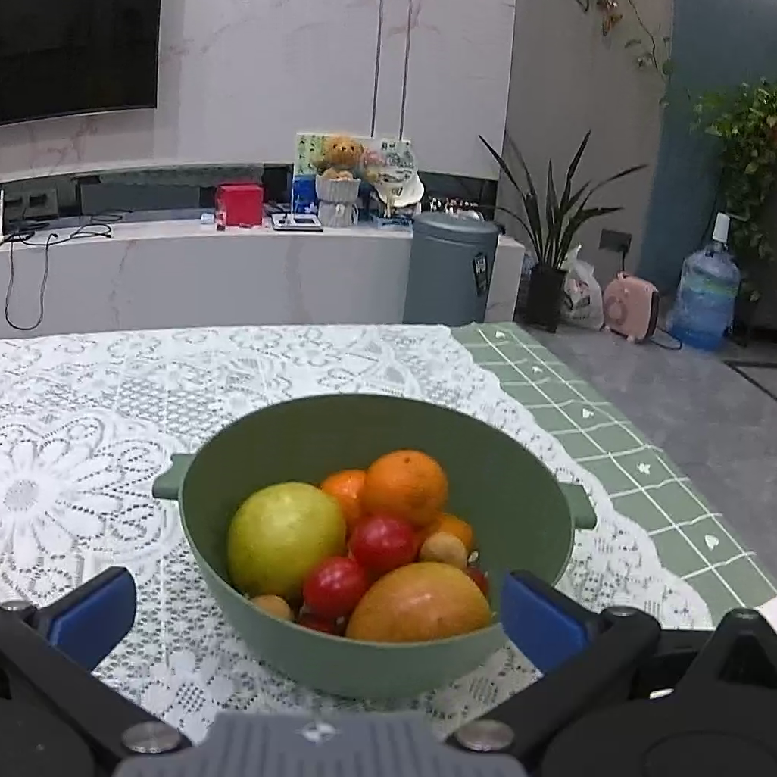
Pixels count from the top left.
[request] Depth-wise, the grey bin or the red fruit at (335, 586): which comes first?
[reply] the red fruit
[request] How far should the jaws open to grab the red fruit at (335, 586)?
[reply] roughly 27 mm
[request] What's the depth of the yellow-green fruit at (288, 525) in this frame?
[reply] roughly 288 mm
